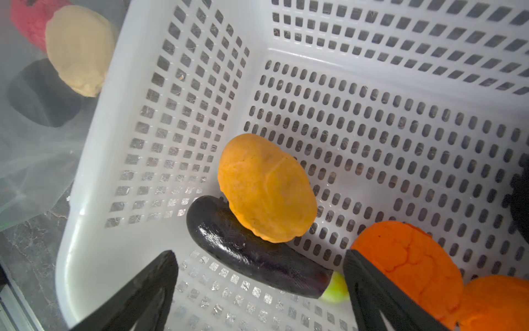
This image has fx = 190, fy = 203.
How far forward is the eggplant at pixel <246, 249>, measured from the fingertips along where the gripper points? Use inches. 1.6 inches.
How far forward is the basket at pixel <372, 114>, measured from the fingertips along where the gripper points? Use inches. 4.2 inches.
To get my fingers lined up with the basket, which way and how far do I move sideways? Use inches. Right 4.1 inches.
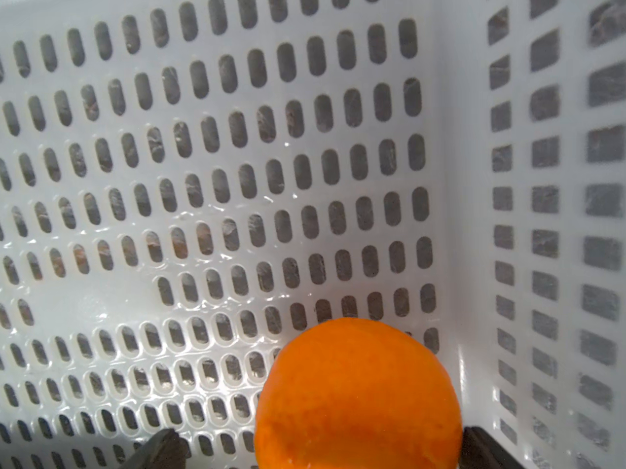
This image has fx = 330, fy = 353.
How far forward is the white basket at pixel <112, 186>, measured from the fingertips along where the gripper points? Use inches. 2.3 inches.
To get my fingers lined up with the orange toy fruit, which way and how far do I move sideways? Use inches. Right 0.4 inches.
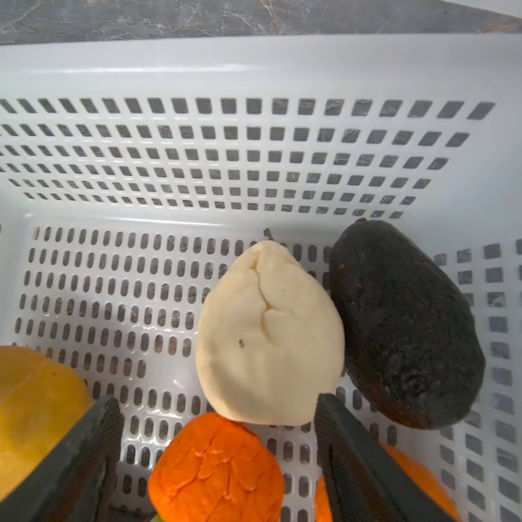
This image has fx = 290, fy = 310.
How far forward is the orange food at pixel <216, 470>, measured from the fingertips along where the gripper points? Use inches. 0.5 inches.
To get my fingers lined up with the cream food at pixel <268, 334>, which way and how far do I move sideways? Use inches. Right 0.9 inches.
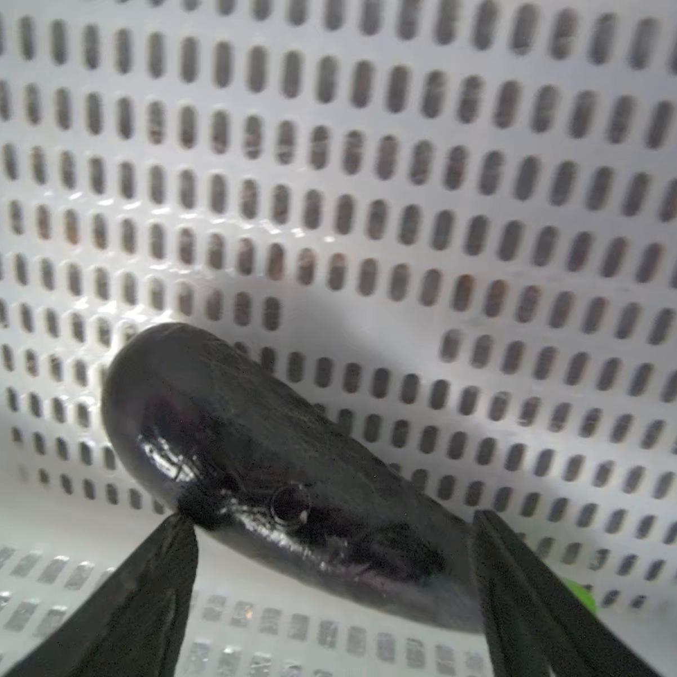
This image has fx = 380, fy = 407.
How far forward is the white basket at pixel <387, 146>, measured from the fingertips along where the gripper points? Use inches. 2.2 inches.
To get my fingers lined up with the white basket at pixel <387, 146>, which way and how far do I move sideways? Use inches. Right 0.7 inches.
